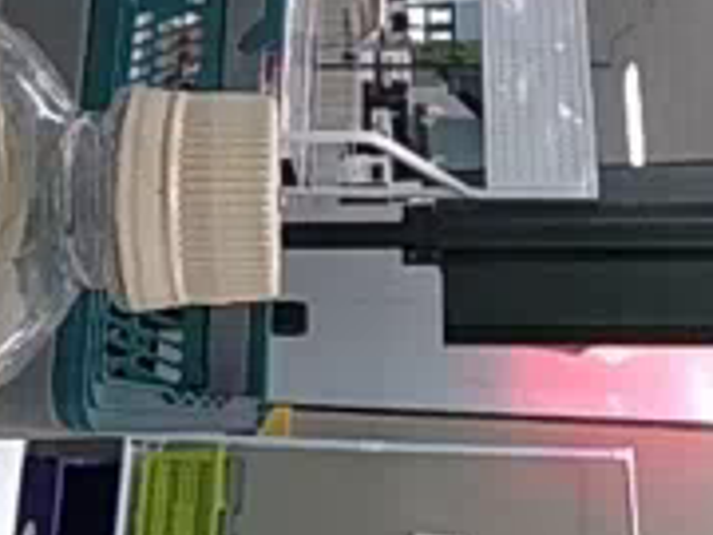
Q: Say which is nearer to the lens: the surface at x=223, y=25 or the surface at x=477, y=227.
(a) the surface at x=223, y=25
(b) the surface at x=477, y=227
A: a
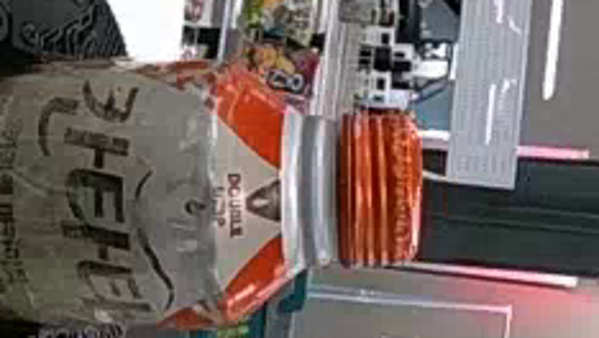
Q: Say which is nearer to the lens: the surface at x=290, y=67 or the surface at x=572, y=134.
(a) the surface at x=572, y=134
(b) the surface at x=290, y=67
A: b
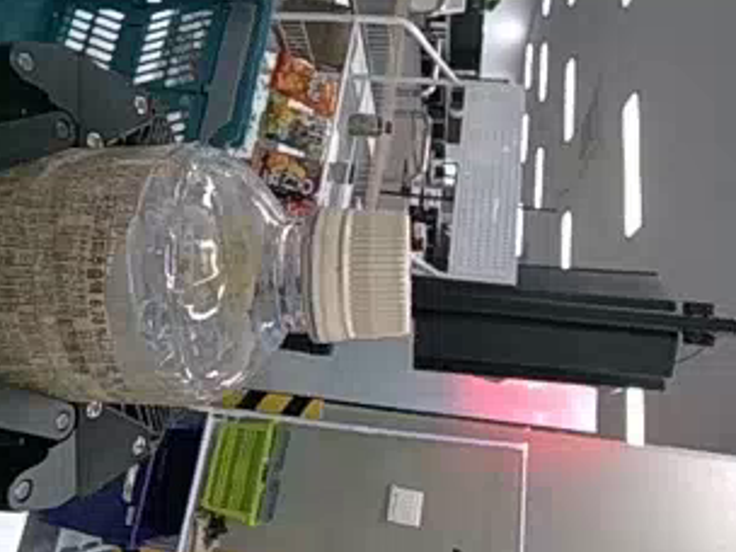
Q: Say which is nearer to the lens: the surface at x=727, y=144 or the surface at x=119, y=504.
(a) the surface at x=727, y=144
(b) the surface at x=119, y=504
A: b
